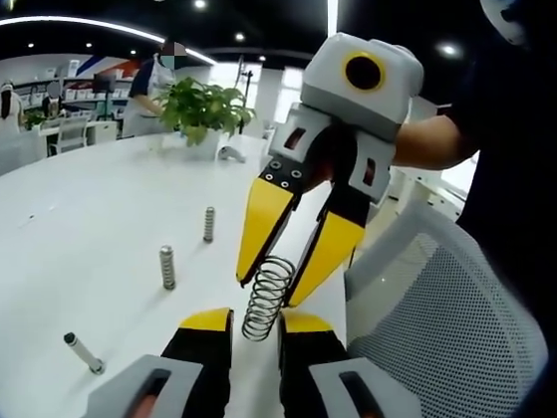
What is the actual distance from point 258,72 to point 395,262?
5.362 metres

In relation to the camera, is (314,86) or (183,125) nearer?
(314,86)

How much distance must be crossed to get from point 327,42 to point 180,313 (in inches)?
10.58

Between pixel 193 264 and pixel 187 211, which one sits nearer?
pixel 193 264

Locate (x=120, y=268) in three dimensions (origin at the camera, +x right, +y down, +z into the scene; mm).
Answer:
(-202, 77, 207)

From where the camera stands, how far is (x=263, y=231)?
0.291 ft

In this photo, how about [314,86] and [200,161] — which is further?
[200,161]

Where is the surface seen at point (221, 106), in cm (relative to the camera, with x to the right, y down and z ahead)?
(-20.2, -37.8, 69.1)

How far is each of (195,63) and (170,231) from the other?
5878 mm

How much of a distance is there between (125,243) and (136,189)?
8.92 inches

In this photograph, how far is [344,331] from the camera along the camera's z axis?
0.208 metres

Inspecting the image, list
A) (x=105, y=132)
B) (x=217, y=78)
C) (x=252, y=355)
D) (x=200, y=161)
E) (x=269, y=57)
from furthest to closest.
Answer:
(x=217, y=78) > (x=269, y=57) > (x=105, y=132) > (x=200, y=161) > (x=252, y=355)

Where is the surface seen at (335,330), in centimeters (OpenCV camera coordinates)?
(6.8, 13.9, 20.8)

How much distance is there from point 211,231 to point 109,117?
4.202 meters

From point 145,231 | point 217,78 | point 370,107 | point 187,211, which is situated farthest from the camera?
point 217,78

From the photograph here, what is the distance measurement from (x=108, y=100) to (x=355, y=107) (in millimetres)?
4324

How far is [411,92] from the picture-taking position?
0.355 feet

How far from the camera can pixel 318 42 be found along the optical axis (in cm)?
316.1

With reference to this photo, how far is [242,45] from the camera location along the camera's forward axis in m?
3.681

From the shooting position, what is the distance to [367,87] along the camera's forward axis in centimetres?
11.0

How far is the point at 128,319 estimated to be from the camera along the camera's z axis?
0.497 ft

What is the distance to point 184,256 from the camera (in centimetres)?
27.0

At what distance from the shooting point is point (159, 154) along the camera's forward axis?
2.455 ft
